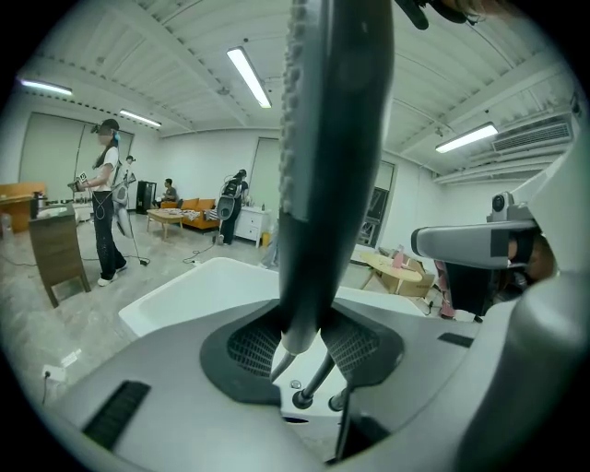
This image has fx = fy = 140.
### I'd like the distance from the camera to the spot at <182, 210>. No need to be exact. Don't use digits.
two hundred eighty-one centimetres

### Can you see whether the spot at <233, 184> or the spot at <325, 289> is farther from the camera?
the spot at <233, 184>

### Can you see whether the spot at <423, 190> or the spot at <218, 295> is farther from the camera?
the spot at <423, 190>

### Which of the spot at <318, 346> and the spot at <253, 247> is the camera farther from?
the spot at <253, 247>

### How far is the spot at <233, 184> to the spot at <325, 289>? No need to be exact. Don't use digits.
two hundred seventy-five centimetres

